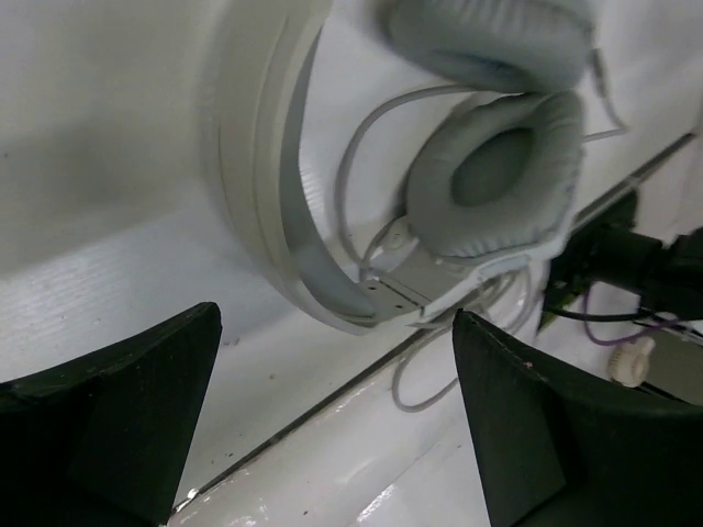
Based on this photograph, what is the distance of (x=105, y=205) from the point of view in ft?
0.54

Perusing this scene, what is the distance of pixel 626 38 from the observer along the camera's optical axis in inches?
14.72

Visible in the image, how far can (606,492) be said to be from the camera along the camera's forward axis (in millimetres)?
61

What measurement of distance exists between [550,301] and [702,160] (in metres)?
0.39

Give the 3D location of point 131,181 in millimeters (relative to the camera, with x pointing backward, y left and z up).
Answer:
(-167, 86, 33)

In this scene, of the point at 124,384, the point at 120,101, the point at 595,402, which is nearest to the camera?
the point at 595,402

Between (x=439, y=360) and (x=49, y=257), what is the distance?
0.28 m

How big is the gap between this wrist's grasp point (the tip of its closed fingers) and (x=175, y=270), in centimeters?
8.5

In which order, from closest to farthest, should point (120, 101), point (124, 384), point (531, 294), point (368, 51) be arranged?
point (124, 384)
point (120, 101)
point (368, 51)
point (531, 294)

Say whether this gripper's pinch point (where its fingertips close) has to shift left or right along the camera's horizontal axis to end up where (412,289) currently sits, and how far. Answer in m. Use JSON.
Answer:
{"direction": "right", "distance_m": 0.039}

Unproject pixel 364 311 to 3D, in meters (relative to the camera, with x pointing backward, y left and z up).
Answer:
(-0.202, -0.006, -0.020)

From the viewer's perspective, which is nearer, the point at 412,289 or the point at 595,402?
the point at 595,402

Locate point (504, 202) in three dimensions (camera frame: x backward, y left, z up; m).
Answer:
(-0.210, -0.075, 0.032)

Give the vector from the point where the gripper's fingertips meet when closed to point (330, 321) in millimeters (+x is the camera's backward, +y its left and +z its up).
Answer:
(-28, 3, -5)

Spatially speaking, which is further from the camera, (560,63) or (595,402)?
(560,63)

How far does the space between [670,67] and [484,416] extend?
0.53m

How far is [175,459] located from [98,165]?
0.11 metres

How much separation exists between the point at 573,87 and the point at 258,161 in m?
0.17

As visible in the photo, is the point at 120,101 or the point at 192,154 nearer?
the point at 120,101

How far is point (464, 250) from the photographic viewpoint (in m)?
0.22

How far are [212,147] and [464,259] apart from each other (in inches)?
5.24

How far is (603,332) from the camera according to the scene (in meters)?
0.65

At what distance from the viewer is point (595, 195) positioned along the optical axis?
0.46m

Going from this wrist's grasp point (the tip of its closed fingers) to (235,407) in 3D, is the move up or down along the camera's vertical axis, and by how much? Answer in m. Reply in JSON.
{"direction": "down", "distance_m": 0.063}

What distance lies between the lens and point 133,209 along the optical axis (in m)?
0.17

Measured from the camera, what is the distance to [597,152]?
0.42m

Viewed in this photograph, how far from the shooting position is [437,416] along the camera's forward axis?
0.40 m
